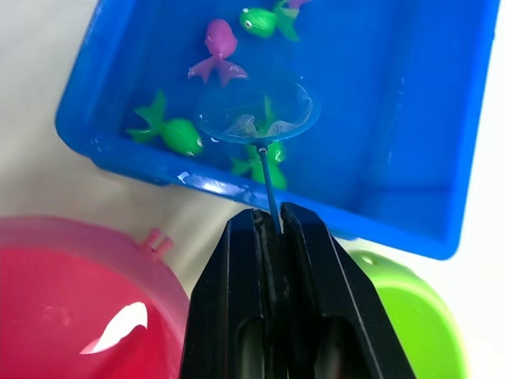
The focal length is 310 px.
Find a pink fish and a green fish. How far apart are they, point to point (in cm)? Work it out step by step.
Pink fish: pixel (219, 39), depth ≈ 18.0 cm
Green fish: pixel (179, 134), depth ≈ 16.9 cm
Gap across the image ≈ 6.2 cm
Depth gap = 18.0 - 16.9 = 1.1 cm
Total distance = sqrt(gap across the image^2 + depth gap^2) = sqrt(6.2^2 + 1.1^2) = 6.3 cm
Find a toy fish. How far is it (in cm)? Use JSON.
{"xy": [260, 21], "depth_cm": 19.2}
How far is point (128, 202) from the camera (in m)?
0.184
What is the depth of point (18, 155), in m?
0.176
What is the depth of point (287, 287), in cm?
6.3
